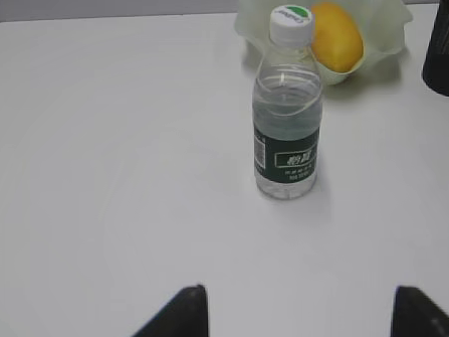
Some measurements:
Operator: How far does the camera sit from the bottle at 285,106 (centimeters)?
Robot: approx. 38.5 cm
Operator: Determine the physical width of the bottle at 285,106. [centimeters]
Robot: approx. 5.5 cm
